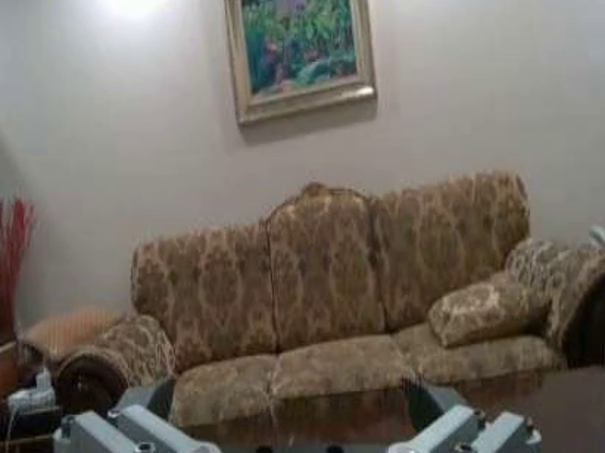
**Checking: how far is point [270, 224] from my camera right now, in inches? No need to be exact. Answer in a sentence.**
The estimated depth of point [270, 224] from the camera is 96 in.

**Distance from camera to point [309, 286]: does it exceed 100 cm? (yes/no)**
yes

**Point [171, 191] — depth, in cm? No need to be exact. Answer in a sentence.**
The distance between the lens and point [171, 191] is 265 cm.

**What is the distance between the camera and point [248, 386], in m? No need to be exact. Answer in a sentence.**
In camera coordinates, point [248, 386] has a depth of 1.86 m.

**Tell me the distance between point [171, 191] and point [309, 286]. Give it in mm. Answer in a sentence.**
In the real scene, point [171, 191] and point [309, 286] are separated by 912 mm, point to point.

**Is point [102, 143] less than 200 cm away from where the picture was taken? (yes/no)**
no

